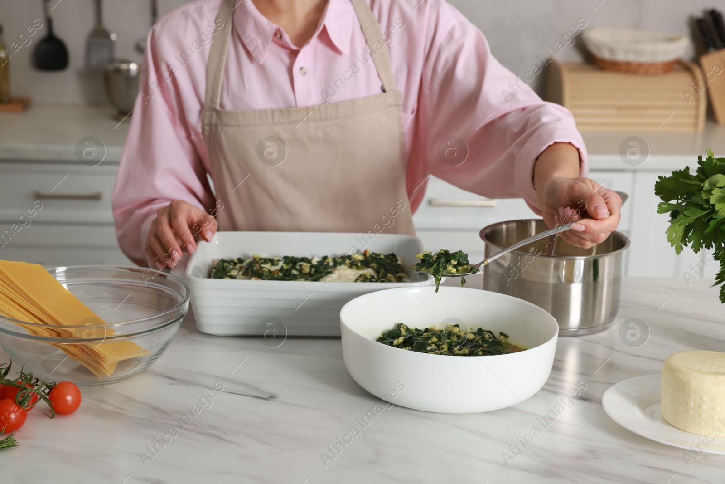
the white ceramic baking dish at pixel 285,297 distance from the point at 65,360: 26.3 cm.
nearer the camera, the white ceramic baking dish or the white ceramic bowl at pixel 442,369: The white ceramic bowl.
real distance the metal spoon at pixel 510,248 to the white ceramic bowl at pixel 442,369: 21.6 cm.
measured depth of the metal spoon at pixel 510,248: 119.2 cm.
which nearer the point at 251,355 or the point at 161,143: The point at 251,355.
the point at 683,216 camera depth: 114.0 cm.
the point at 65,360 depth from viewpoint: 110.3 cm.
